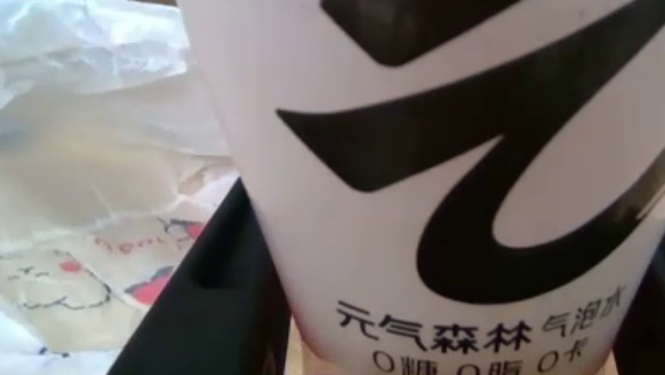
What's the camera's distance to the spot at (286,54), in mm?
about 52 millimeters

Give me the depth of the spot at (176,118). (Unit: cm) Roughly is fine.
about 48 centimeters

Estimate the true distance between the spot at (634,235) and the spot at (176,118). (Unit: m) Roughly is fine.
about 0.46 meters

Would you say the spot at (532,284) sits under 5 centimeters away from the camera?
no

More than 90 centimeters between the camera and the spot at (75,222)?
no

